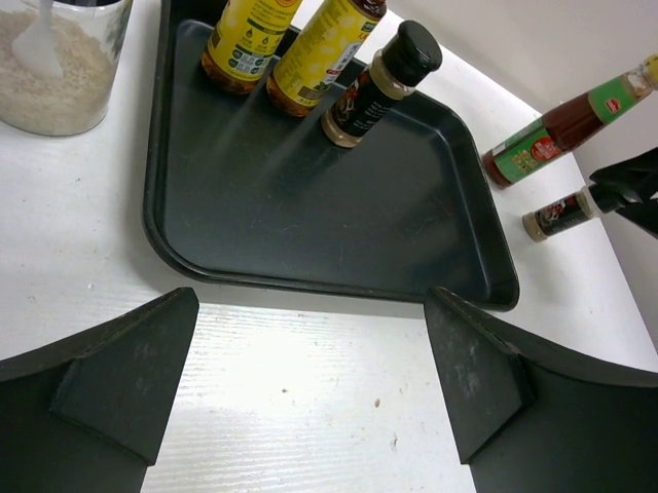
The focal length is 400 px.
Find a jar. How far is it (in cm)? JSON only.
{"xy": [67, 105], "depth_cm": 20.0}
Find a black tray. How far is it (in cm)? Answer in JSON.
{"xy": [254, 202], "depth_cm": 27.4}
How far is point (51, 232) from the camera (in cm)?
19.7
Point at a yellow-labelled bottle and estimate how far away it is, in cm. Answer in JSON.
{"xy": [250, 30], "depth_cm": 25.6}
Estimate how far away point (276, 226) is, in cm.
27.7
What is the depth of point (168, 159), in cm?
24.9
